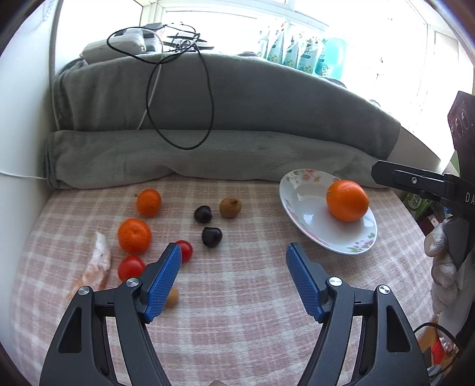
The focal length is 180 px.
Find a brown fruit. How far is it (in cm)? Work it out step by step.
Location: (230, 207)
Edges: (219, 207), (241, 207)
Size in pixels = 241 - 219 = 22 px
Real size ≈ 2.9 cm
Distance = focal length × real size / size in pixels = 180 × 2.9 / 22 = 23.7 cm
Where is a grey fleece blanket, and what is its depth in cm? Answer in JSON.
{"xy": [81, 160], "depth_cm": 22.2}
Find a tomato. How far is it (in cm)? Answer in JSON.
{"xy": [131, 267], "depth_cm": 14.8}
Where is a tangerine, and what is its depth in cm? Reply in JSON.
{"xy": [347, 200], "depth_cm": 23.6}
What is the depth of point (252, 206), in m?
0.270
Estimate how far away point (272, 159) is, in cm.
29.8
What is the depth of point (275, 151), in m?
0.296
